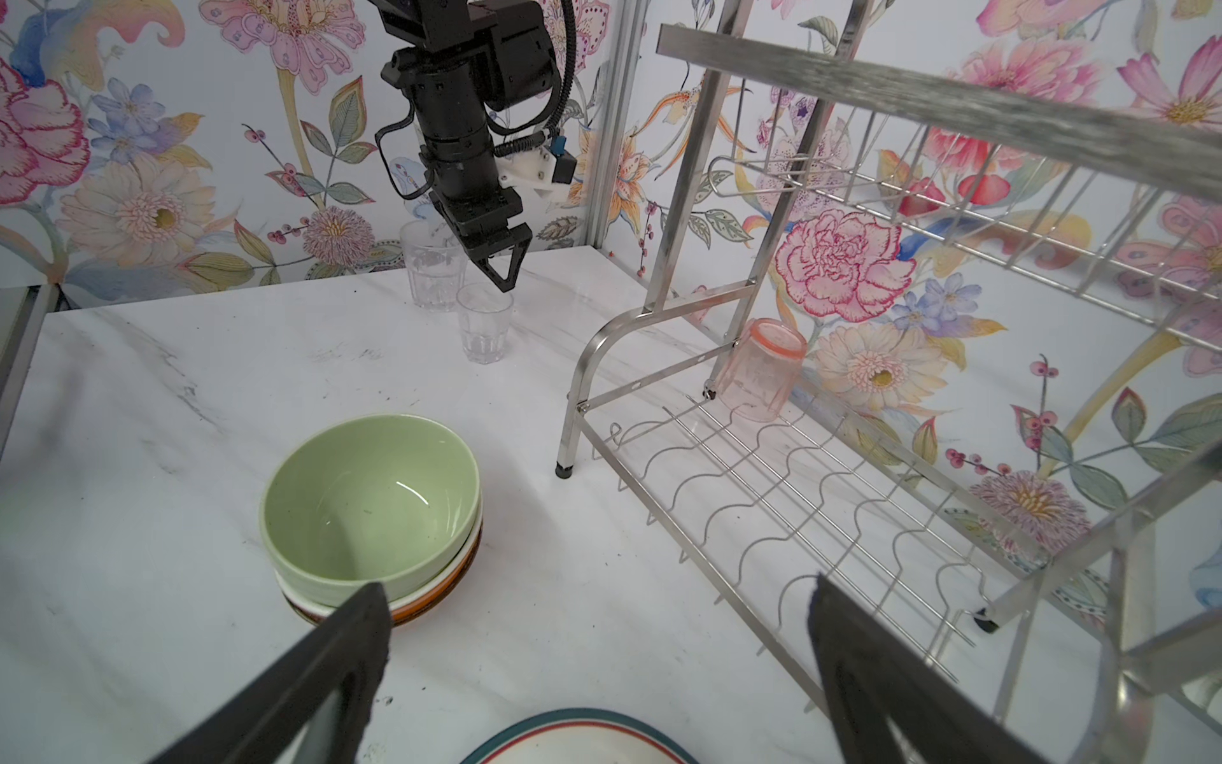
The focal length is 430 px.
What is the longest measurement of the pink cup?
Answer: 93 mm.
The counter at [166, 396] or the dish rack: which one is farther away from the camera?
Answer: The counter.
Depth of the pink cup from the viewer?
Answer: 414 mm.
